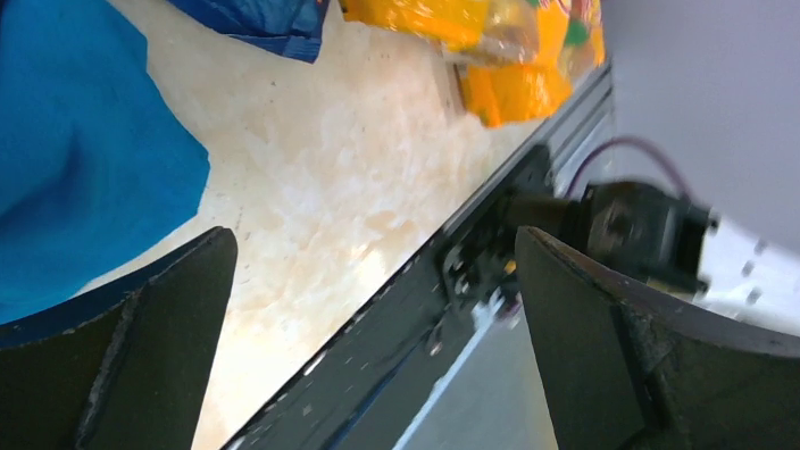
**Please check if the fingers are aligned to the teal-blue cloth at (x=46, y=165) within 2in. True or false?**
False

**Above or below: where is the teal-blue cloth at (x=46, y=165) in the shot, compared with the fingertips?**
Above

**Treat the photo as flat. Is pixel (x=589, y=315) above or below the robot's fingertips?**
Below

